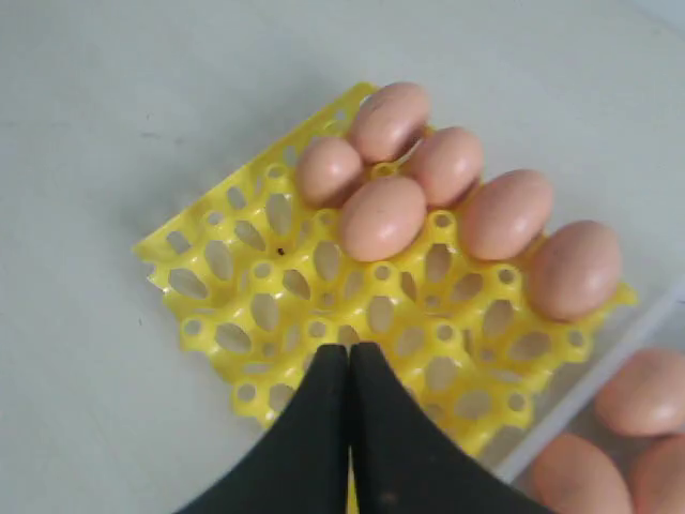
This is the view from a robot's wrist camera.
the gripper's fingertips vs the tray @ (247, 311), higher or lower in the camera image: lower
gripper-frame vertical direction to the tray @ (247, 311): down
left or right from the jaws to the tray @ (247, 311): left
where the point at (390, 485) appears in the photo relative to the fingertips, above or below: below
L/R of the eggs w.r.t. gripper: right
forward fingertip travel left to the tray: 15.7 centimeters
